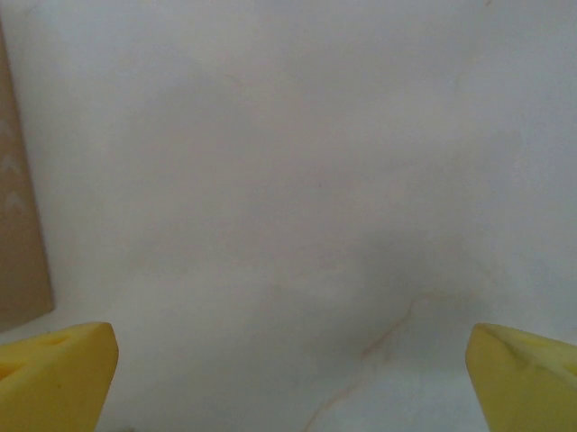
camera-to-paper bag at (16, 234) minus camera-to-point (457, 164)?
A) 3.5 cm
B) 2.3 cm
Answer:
A)
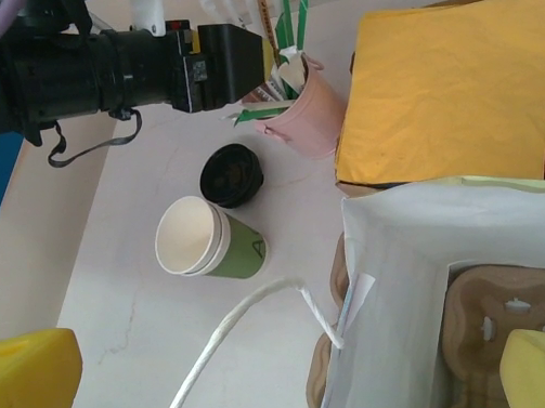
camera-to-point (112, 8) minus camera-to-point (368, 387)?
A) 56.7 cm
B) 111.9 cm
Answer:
A)
